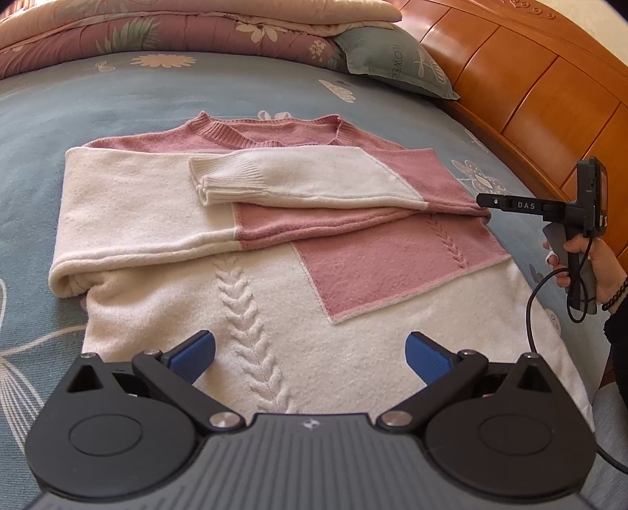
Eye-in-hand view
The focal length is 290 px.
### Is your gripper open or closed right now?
Open

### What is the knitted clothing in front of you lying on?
A bed

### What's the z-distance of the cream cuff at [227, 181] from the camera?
8 inches

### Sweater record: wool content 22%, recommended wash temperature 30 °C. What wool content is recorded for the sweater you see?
The sweater's recorded wool content is 22%.

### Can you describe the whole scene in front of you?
A pink and cream knitted sweater lies on a bed with a blue patterned cover, with its sleeves folded across the front. Folded bedding and a pillow are near a wooden headboard, and my black gripper with blue pads is at the bottom of the view. On the right, a person's hand holds a black handheld device with a cable.

